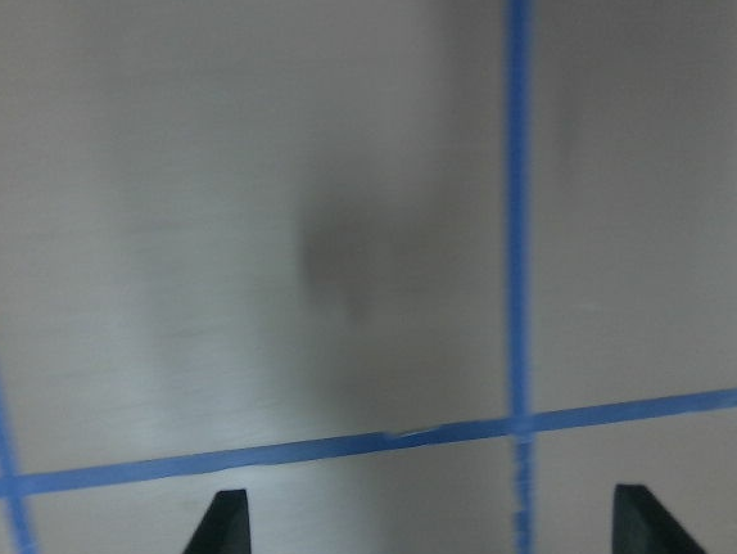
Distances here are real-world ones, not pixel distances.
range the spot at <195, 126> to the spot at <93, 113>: 41mm
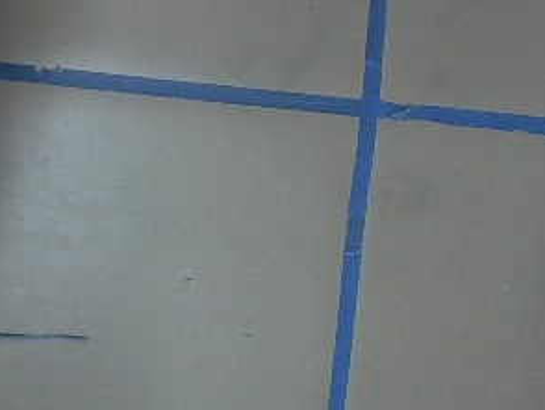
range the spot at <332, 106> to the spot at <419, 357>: 156mm
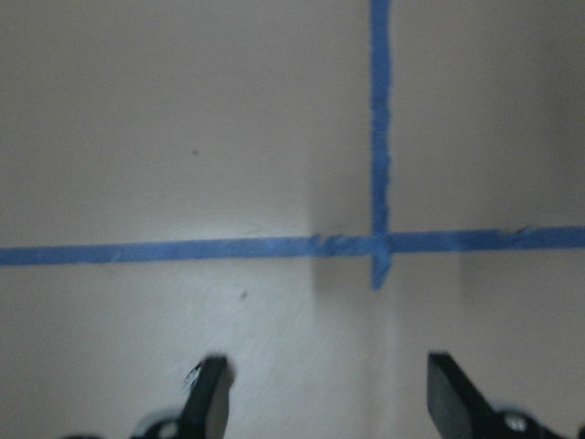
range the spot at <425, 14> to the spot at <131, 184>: 162mm
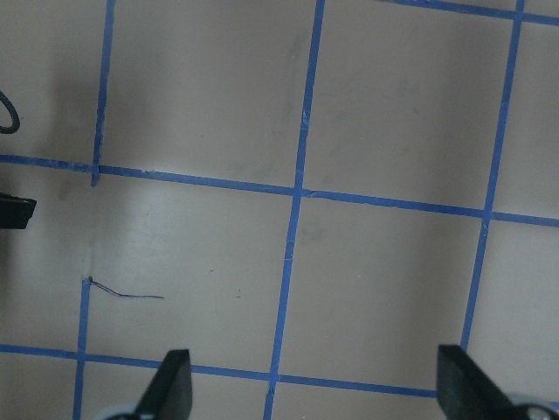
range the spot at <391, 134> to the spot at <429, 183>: 76mm
